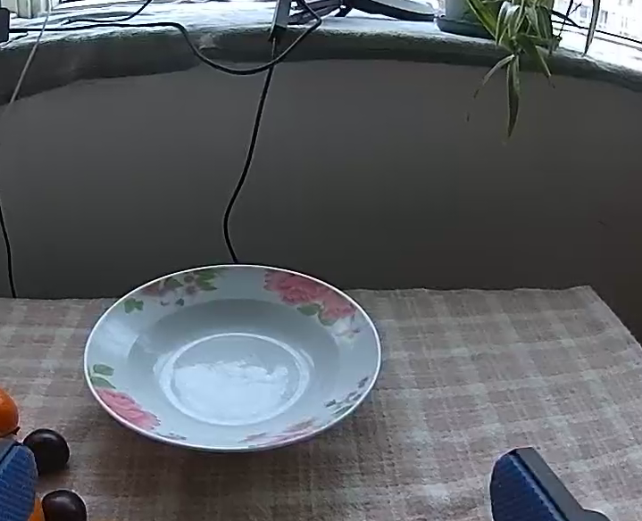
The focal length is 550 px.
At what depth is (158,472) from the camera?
0.273 metres

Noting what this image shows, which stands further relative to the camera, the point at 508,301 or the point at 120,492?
the point at 508,301

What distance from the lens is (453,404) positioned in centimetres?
33.6

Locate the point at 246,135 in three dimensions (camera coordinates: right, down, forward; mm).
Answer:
(-68, -118, 504)

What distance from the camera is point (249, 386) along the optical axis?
33.3cm

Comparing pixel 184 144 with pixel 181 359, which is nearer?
pixel 181 359

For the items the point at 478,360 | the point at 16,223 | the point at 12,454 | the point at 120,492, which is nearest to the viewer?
the point at 12,454

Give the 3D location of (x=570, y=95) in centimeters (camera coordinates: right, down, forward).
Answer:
(26.7, -17.5, 52.5)

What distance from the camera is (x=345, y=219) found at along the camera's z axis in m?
0.557

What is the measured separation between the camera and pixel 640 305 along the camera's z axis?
67.4 cm

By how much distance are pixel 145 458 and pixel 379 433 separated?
0.443 feet

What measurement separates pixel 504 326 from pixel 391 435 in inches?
6.09

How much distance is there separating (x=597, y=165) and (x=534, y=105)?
114 millimetres

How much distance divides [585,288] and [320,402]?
29.6 cm

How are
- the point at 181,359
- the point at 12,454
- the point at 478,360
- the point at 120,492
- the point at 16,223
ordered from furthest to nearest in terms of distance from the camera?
the point at 16,223
the point at 478,360
the point at 181,359
the point at 120,492
the point at 12,454

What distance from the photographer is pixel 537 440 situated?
0.309m

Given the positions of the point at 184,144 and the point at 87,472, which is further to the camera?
the point at 184,144

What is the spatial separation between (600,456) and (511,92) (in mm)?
265

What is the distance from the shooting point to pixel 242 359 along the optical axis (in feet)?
1.162

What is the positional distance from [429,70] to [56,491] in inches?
18.22

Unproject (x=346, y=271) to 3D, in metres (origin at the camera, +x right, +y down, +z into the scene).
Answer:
(0.028, 0.012, 0.584)

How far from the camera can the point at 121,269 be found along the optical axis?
0.546m

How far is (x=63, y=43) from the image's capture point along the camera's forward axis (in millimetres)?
442
